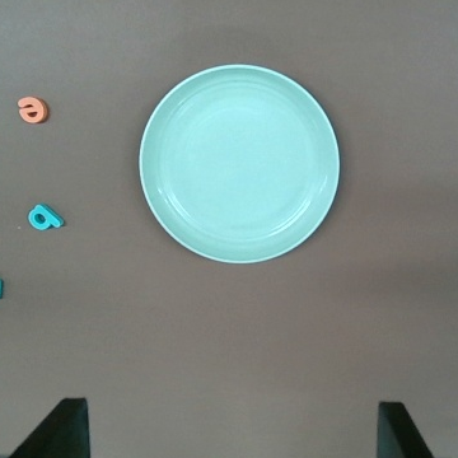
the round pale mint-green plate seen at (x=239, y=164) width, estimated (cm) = 20
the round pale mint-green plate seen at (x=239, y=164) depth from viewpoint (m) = 0.51
